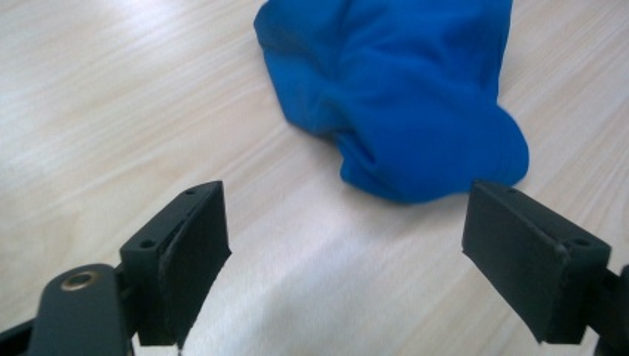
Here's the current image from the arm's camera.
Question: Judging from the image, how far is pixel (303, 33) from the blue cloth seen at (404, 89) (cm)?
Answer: Looks like 7.4 centimetres.

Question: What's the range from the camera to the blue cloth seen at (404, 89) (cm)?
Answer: Somewhere near 13.3 centimetres.

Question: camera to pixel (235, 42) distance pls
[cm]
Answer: The camera is 22.9 centimetres from pixel (235, 42).

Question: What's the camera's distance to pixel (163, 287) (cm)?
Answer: That's 6.4 centimetres.

